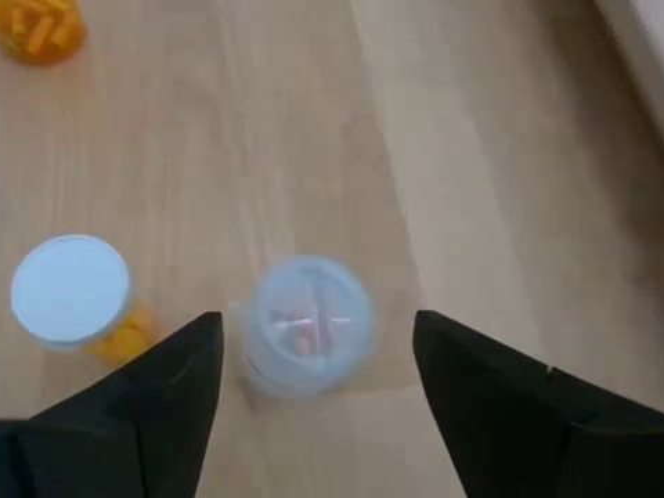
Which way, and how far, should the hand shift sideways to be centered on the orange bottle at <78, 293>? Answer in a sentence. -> To line the gripper up with the orange bottle at <78, 293>, it needs to move 2.2 in left.
